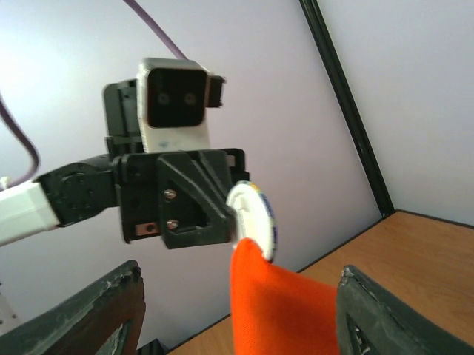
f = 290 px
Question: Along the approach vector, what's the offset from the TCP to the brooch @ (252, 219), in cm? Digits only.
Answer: 3.9

